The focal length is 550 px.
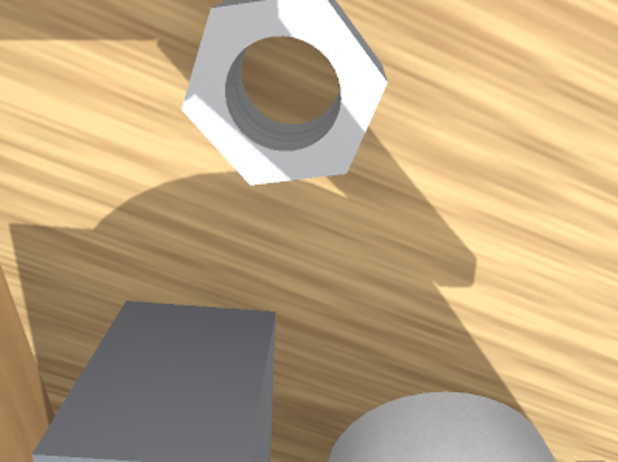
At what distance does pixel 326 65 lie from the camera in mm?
88

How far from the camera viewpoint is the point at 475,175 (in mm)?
96

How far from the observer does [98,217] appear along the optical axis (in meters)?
0.104

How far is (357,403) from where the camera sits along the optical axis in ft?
0.402

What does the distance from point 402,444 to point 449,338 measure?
2.3 centimetres

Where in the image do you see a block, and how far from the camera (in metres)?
(165, 451), 0.081 metres

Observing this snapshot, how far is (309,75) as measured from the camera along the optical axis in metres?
0.089

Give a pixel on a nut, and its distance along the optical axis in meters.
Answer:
[260, 134], 0.085 meters

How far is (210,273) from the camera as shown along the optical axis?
4.27 inches

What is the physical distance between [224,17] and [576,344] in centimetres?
9.3

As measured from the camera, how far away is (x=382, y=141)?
94mm

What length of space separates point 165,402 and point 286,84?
0.179ft

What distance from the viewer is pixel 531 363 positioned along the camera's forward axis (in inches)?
4.51

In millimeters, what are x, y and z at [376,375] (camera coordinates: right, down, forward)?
(15, 31, 118)

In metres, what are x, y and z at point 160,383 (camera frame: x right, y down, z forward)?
(-0.024, 0.025, 0.093)
